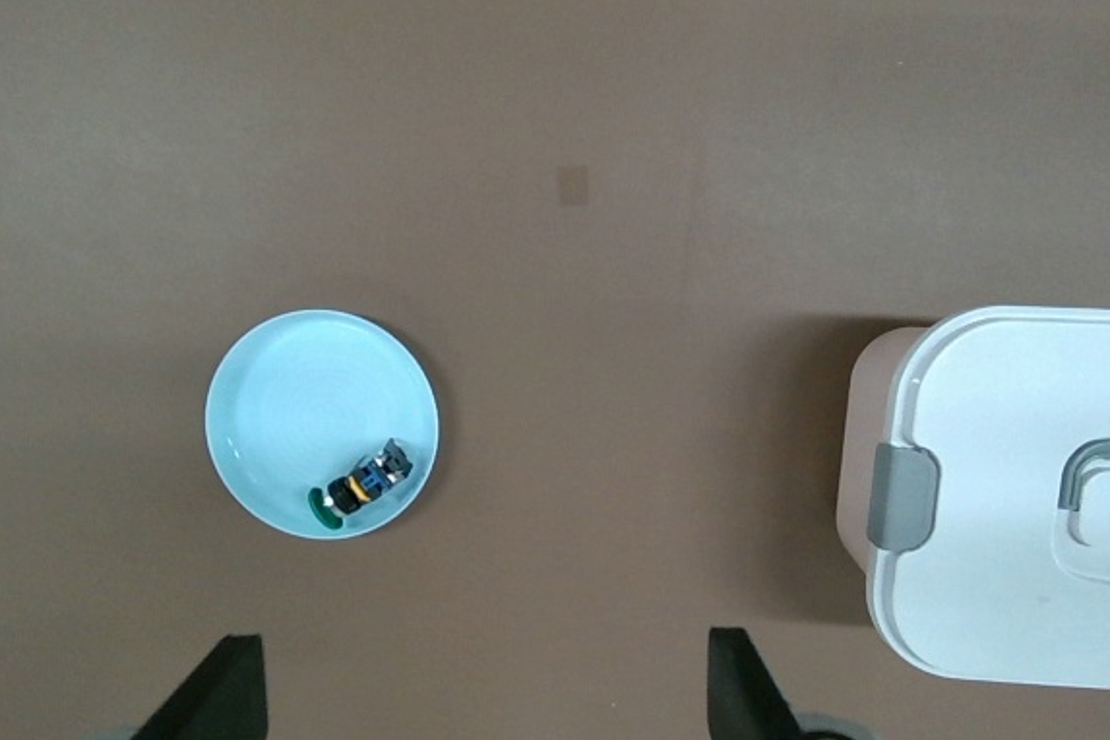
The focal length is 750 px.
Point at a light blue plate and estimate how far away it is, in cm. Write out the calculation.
Position in the image: (281, 409)
Opposite edges: (206, 425), (438, 425)
Span in pixels = 438 - 206 = 232 px
Real span ≈ 18.7 cm
Depth = focal length · real span / span in pixels = 750 · 18.7 / 232 = 60.5 cm
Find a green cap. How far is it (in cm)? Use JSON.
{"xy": [359, 483], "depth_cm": 57.6}
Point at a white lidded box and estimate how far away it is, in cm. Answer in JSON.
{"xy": [998, 471], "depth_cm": 45.1}
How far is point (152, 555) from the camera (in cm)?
62.6
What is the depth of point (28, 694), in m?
0.644
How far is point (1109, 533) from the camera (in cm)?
45.5
